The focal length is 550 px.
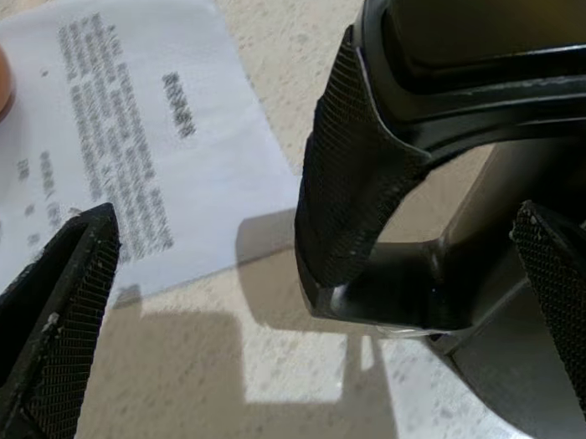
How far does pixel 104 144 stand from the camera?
0.998ft

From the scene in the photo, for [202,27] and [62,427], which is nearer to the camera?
[62,427]

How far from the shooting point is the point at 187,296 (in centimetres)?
26.3

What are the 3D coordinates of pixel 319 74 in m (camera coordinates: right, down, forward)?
(0.015, -0.084, 0.320)

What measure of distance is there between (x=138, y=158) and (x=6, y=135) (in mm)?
81

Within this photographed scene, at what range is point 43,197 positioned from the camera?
0.947ft

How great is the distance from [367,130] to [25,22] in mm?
338

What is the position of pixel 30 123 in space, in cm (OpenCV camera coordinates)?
(-15.2, -5.6, 31.2)

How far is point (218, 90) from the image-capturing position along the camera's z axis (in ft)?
1.047

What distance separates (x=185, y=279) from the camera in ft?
0.871

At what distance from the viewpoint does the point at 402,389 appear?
0.240 metres

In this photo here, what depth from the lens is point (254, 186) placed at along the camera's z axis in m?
0.288

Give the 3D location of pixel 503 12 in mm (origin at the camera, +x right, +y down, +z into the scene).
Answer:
(31, -30, 83)

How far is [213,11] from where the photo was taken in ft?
1.142

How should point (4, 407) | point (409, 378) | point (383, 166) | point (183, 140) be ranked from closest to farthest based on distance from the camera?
point (4, 407) → point (383, 166) → point (409, 378) → point (183, 140)

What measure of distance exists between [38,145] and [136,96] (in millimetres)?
62

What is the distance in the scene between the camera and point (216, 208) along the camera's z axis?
0.283 metres

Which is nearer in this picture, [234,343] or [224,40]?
[234,343]

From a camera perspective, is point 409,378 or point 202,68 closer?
point 409,378

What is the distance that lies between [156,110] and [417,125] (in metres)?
0.256

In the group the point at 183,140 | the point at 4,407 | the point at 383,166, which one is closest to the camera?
the point at 4,407

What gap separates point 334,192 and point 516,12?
1.73 inches

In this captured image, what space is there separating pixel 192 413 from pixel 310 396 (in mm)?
54
